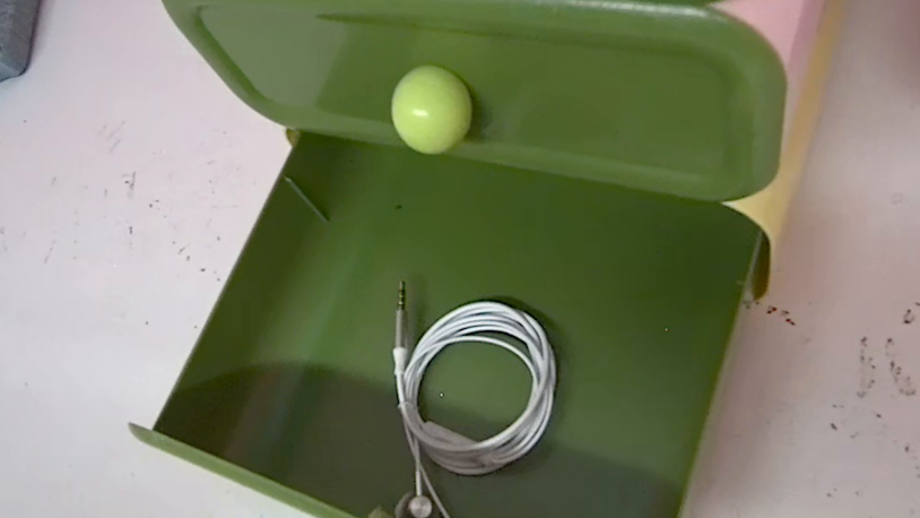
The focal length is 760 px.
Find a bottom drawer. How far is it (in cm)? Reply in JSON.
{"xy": [626, 267], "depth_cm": 31.1}
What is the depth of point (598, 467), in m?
0.29
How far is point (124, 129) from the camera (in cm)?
44.6
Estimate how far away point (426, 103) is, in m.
0.22
